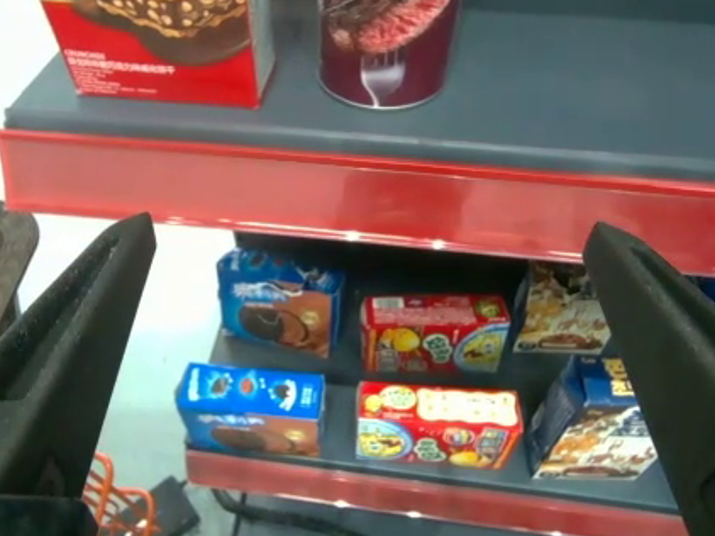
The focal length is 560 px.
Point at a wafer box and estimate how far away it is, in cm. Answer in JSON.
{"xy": [158, 19], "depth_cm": 24.4}
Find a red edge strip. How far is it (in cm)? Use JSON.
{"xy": [546, 516], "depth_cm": 55.2}
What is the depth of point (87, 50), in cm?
26.1
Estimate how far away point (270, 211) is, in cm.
26.6
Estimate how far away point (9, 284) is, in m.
0.279
